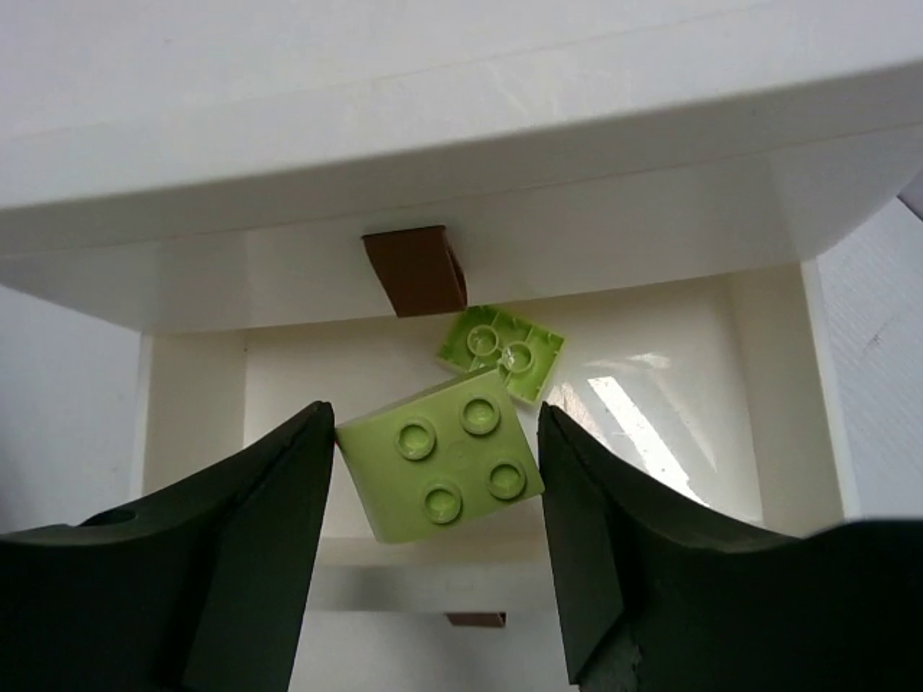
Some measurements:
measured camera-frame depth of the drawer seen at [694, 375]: 25.8 centimetres
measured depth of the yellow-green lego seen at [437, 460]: 13.2 centimetres
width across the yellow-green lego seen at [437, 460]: 4.2 centimetres
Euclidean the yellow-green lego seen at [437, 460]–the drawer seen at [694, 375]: 17.0 centimetres
